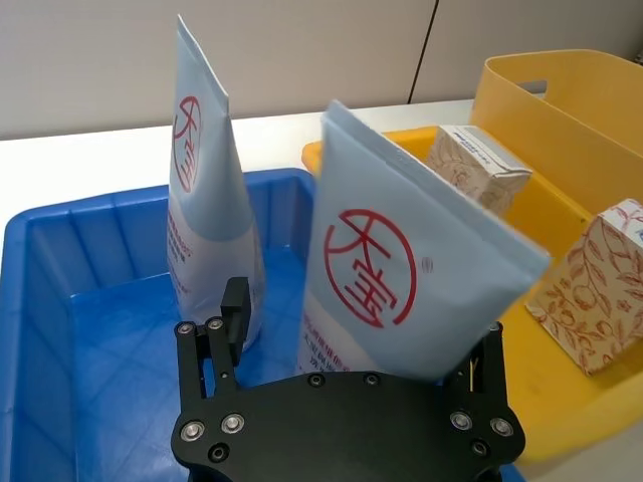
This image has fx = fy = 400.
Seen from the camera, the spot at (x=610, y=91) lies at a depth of 39.3 centimetres.
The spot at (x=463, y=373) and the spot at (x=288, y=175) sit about 17.0 centimetres from each other.
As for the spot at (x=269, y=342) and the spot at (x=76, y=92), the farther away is the spot at (x=76, y=92).
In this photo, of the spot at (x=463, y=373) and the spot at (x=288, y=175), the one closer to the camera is the spot at (x=463, y=373).
